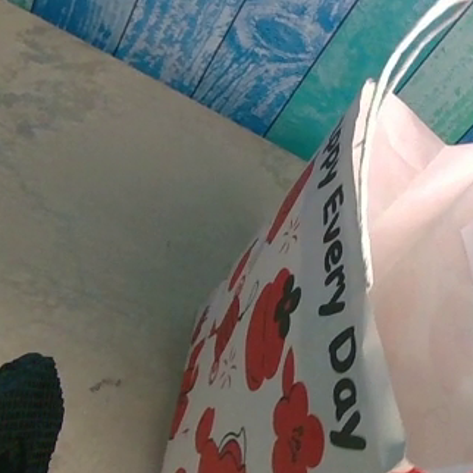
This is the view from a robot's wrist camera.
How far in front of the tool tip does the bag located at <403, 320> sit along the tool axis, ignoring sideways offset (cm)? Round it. Close to 22 cm.
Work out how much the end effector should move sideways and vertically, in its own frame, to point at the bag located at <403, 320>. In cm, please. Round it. You'd move 6 cm to the right and 18 cm down.
